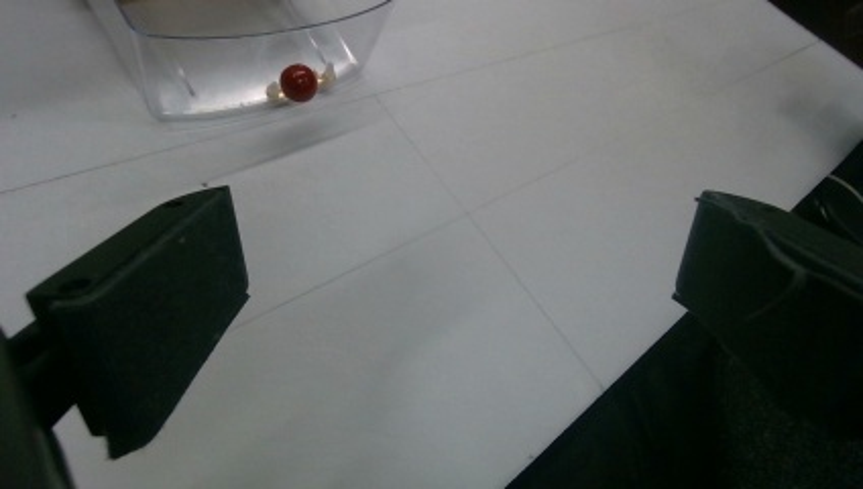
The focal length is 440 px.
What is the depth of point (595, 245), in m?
0.242
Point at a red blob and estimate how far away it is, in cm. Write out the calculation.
Location: (298, 80)
Edge pixels: (279, 82), (316, 82)
Span in pixels = 316 - 279 = 37 px
Real span ≈ 1.6 cm
Distance = focal length * real span / span in pixels = 440 * 1.6 / 37 = 19.0 cm
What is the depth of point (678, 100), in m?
0.347
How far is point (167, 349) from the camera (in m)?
0.067
